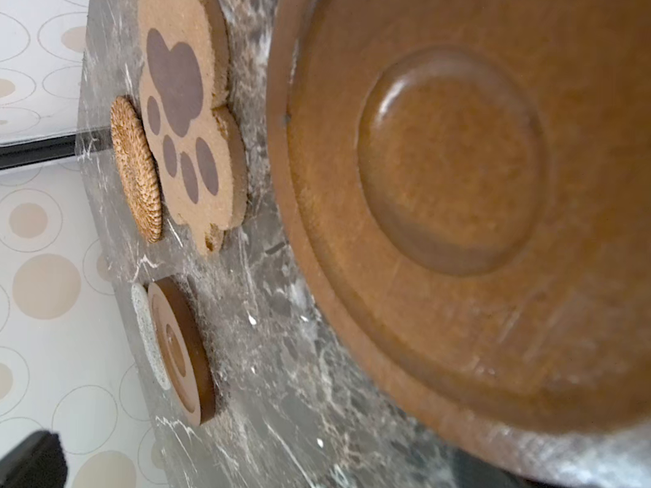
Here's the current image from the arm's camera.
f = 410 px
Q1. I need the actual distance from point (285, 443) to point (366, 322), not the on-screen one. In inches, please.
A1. That's roughly 5.0 inches.

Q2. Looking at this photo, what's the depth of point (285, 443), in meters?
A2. The depth is 0.204 meters.

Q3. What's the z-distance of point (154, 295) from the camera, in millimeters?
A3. Maybe 314 millimeters.

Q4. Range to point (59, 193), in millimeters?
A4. It's about 667 millimeters away.

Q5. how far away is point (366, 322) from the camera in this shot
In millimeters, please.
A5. The depth is 105 millimeters.

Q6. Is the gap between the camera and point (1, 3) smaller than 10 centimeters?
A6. no

